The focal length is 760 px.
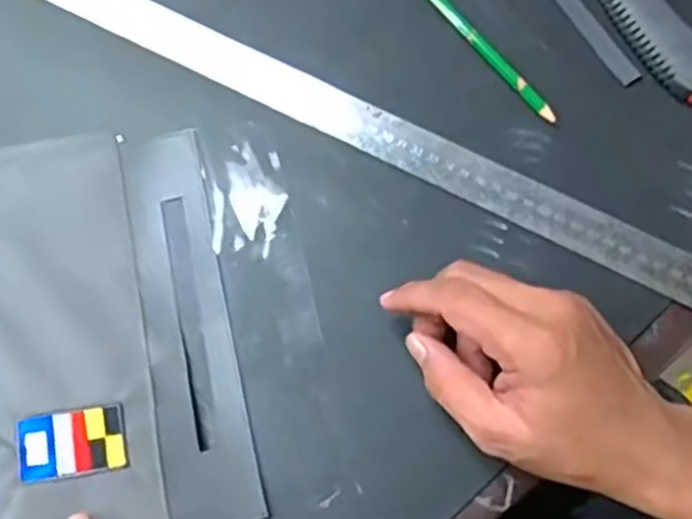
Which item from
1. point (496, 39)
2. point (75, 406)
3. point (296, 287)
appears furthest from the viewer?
point (496, 39)

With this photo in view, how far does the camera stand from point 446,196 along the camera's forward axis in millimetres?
433

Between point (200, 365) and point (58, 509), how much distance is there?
0.316 feet

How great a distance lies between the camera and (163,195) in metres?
0.432

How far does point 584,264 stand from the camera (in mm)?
425

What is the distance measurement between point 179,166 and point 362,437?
0.184 meters

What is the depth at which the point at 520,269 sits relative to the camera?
1.406 feet

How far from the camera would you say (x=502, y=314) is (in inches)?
13.64

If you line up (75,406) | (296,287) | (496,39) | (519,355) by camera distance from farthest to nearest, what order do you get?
(496,39) → (296,287) → (75,406) → (519,355)

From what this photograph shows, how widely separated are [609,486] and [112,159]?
1.028 feet

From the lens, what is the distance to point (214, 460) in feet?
1.281

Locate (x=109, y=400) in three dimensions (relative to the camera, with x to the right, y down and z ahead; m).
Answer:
(-0.120, 0.071, 0.387)

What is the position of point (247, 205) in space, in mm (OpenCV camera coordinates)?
(-57, -31, 432)

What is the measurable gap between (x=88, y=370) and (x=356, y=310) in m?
0.144

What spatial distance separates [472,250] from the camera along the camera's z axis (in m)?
0.430

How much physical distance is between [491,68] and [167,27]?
199 mm

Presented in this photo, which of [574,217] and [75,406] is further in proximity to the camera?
[574,217]

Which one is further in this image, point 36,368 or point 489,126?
point 489,126

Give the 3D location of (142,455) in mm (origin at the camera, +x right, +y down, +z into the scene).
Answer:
(-101, 97, 380)

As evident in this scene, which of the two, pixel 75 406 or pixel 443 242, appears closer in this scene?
pixel 75 406

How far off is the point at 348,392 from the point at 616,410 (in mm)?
135

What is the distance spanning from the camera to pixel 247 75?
451 mm

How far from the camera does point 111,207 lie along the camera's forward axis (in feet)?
1.401
